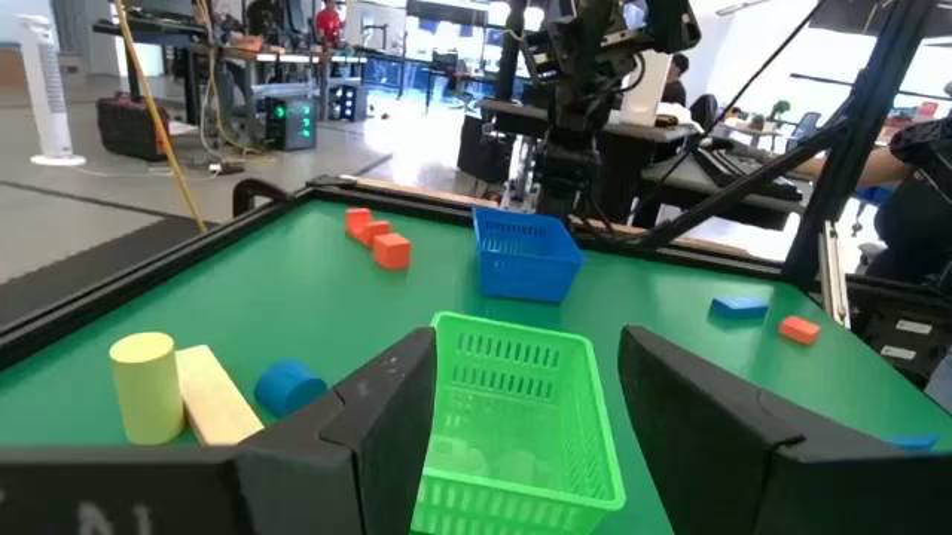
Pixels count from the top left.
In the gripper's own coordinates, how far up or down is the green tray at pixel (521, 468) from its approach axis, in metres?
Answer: down 0.168
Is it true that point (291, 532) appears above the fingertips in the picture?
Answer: no
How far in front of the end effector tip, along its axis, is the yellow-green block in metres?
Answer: 0.132
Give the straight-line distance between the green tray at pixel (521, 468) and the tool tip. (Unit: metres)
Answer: 0.225
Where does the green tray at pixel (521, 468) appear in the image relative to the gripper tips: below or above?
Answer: below
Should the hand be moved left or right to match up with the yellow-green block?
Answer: left
